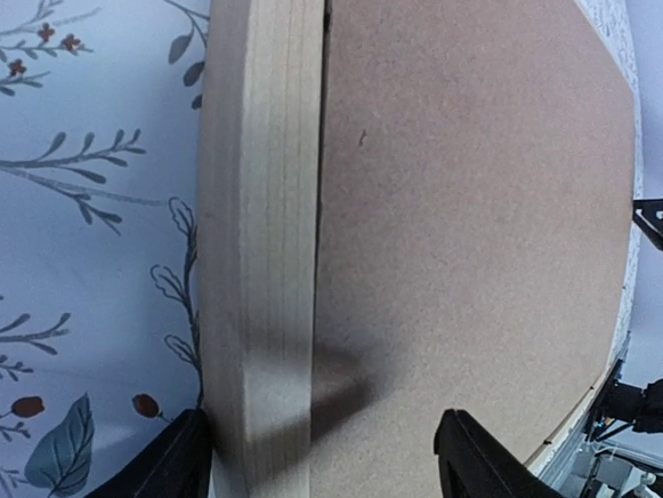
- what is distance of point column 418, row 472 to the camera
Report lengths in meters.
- about 0.137 meters
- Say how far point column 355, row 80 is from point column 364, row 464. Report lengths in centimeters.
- about 11.8 centimeters
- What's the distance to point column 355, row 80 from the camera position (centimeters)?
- about 9.5 centimeters
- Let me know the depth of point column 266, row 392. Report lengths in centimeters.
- about 7.8 centimeters
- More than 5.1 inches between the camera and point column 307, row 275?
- no
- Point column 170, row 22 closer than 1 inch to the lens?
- no
